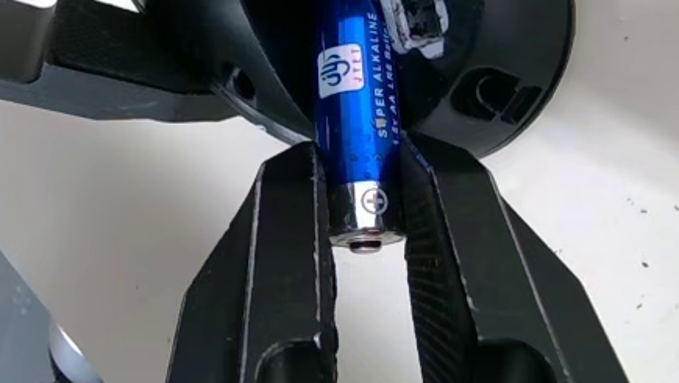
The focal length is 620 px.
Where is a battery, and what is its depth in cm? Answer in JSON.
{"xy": [358, 130], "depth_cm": 9.6}
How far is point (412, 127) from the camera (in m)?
0.106
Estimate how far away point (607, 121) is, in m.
0.103
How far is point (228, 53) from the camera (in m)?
0.108
